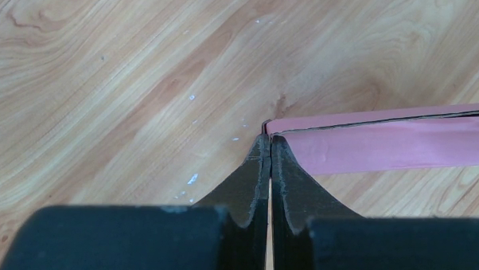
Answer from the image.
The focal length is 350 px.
Sideways, where's the pink box @ (408, 139) compared to the fingertips?
(A) 6.1 centimeters left (B) 6.1 centimeters right
(B)
